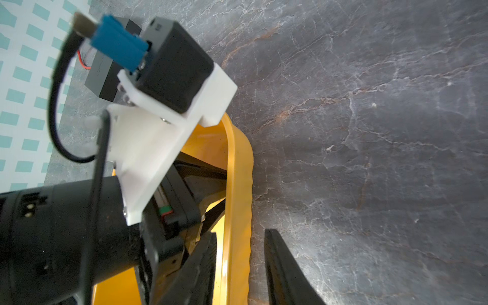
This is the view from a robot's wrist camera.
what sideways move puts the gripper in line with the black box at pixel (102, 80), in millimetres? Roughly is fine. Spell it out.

Two hundred ninety millimetres to the left.

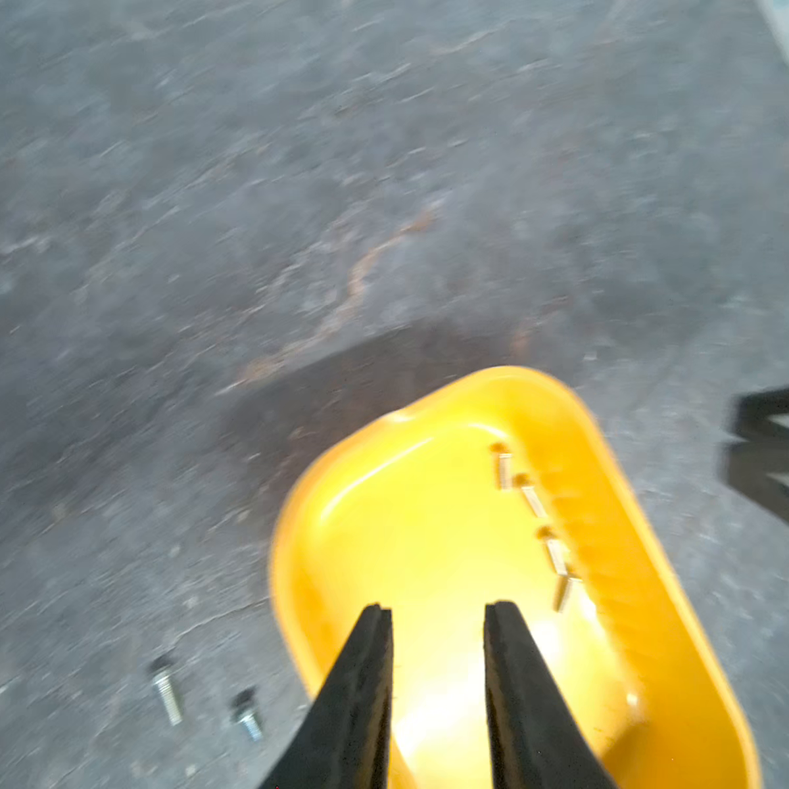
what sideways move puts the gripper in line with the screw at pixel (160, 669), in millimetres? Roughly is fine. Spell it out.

One hundred twenty-six millimetres to the left.

